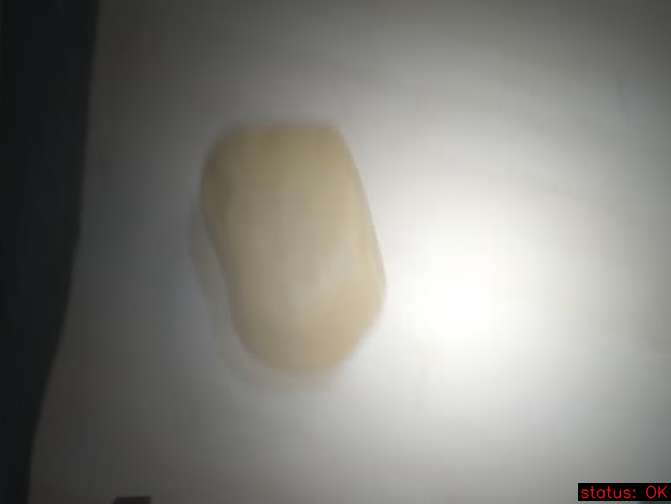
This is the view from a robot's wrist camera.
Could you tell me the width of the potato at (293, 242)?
53 mm
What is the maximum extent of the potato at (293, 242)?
90 mm
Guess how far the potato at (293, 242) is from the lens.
355 mm
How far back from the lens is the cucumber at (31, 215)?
383 mm
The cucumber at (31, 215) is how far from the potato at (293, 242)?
95 mm
